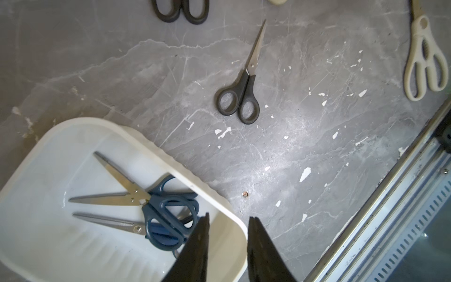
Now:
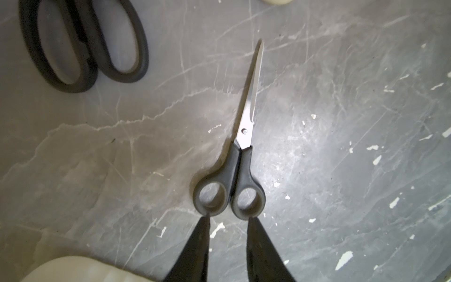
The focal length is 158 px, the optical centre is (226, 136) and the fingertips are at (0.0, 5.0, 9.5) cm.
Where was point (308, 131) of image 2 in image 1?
[286, 75]
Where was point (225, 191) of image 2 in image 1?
[236, 100]
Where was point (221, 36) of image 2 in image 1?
[246, 12]
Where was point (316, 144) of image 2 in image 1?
[291, 84]
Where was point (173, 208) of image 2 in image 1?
[201, 109]
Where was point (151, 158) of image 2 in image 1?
[195, 72]
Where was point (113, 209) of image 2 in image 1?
[163, 101]
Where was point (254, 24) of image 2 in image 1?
[263, 12]
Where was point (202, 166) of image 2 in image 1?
[224, 84]
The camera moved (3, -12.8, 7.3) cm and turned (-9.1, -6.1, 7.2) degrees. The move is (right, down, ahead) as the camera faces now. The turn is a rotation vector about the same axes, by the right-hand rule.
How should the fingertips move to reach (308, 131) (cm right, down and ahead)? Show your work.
Same point in image 1: (286, 75)
Lens distortion: small
With the camera's turn undone = (286, 75) rotated by (9.1, 6.1, -7.2) degrees = (301, 31)
Parallax in y = 31 - 131 = -100 px
Pixels from centre = 31 - 136 = -105 px
Depth = (focal length * move down - pixels from centre * move ahead) / parallax = (158 * (-12.8) - (-105) * 7.3) / (-100) = (-2022.4 - (-766.5)) / (-100) = -1255.9 / (-100) = 12.6 cm
Right of the camera = (x - centre x) * depth / focal length = (308 - 226) * 12.6 / 158 = 6.5 cm
Down from the camera = (y - centre y) * depth / focal length = (131 - 136) * 12.6 / 158 = -0.4 cm
Offset = (right, down, depth) - fingertips = (6.5, -0.4, 12.6) - (0.0, 5.0, 9.5) = (6.5, -5.4, 3.1) cm
Would the fingertips close on that exact spot? no
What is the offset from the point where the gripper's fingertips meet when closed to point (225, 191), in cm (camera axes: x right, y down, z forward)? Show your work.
Same point in image 1: (236, 100)
Lens distortion: small
With the camera's turn undone = (236, 100) rotated by (9.1, 6.1, -7.2) degrees = (247, 70)
Parallax in y = 70 - 191 = -121 px
Pixels from centre = 70 - 136 = -66 px
Depth = (focal length * move down - pixels from centre * move ahead) / parallax = (158 * (-12.8) - (-66) * 7.3) / (-121) = (-2022.4 - (-481.8)) / (-121) = -1540.6 / (-121) = 12.7 cm
Right of the camera: about -0.1 cm
Down from the camera: about 4.1 cm
Offset = (right, down, depth) - fingertips = (-0.1, 4.1, 12.7) - (0.0, 5.0, 9.5) = (-0.1, -0.9, 3.2) cm
Would the fingertips close on that exact spot? no
